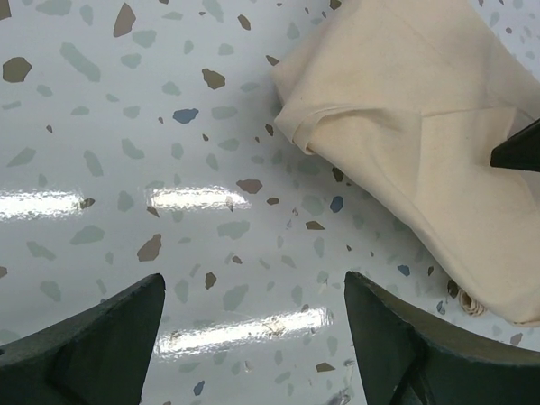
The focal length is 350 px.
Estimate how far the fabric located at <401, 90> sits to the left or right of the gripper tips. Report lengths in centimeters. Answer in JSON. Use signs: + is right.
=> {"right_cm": 9.9}
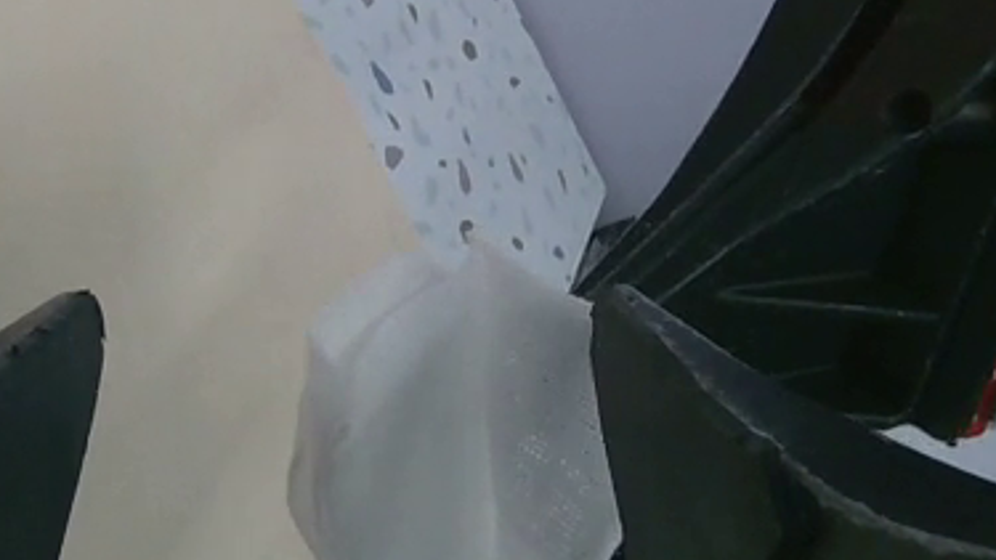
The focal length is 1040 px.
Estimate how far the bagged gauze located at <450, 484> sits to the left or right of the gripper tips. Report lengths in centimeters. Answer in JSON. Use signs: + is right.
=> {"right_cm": 1.5}
